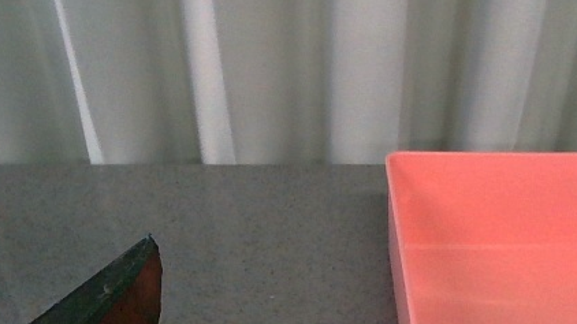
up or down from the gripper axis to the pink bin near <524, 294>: down
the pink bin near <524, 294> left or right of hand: right
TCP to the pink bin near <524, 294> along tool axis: 11 in
